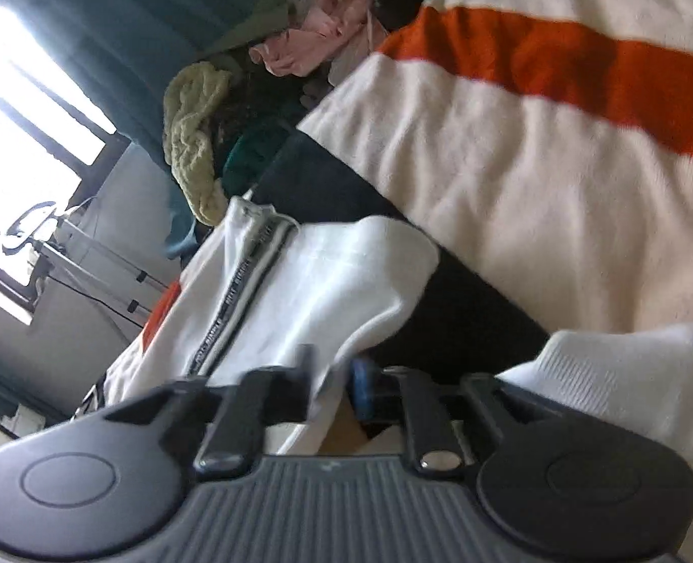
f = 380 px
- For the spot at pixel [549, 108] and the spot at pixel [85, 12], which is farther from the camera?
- Between the spot at pixel [549, 108] and the spot at pixel [85, 12], the one lying at greater depth is the spot at pixel [85, 12].
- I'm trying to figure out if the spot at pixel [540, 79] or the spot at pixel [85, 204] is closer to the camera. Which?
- Of the spot at pixel [540, 79] and the spot at pixel [85, 204], the one in front from the camera's view is the spot at pixel [540, 79].
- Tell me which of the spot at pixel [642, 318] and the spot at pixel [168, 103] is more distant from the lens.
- Measured from the camera, the farther of the spot at pixel [642, 318] and the spot at pixel [168, 103] is the spot at pixel [168, 103].
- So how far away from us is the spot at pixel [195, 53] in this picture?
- The spot at pixel [195, 53] lies at roughly 105.7 centimetres from the camera.
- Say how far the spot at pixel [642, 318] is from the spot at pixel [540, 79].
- The spot at pixel [540, 79] lies at a distance from the spot at pixel [642, 318] of about 15.4 centimetres.
